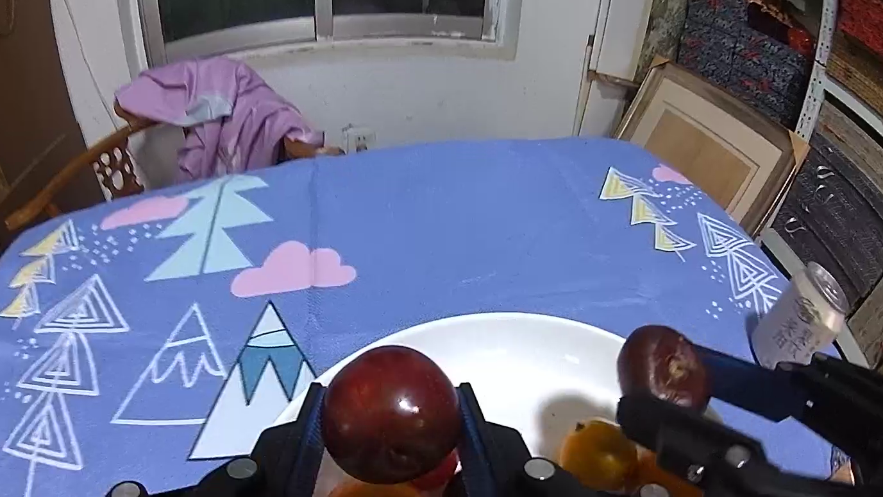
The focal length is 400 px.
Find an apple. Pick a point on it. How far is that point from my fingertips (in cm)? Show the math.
Where the fingertips would meet: pixel (387, 400), depth ≈ 13.1 cm
Apple: pixel (392, 414), depth ≈ 9.6 cm
Ahead = object depth − fingertip depth = 9.6 − 13.1 = -3.5 cm
Right of the fingertips ≈ 0.1 cm
Down from the fingertips ≈ -0.6 cm
Total distance = √(ahead² + right² + down²) = √((-3.5)² + 0.1² + (-0.6)²) = 3.6 cm
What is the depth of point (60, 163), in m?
0.762
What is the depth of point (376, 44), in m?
0.988
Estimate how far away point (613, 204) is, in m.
0.343
